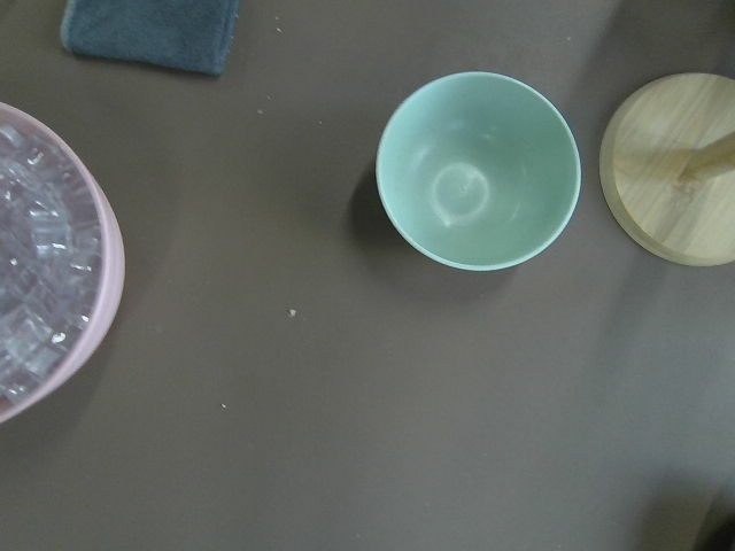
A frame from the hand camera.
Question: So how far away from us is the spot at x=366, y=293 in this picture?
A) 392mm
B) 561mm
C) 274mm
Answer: A

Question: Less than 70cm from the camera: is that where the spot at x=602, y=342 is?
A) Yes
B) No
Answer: A

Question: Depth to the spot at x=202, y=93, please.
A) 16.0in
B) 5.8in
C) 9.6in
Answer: A

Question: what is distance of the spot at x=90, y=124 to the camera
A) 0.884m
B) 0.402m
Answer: B

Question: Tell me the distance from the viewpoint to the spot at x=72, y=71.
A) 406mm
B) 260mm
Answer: A

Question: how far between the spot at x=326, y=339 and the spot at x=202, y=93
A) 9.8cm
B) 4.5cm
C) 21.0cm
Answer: C

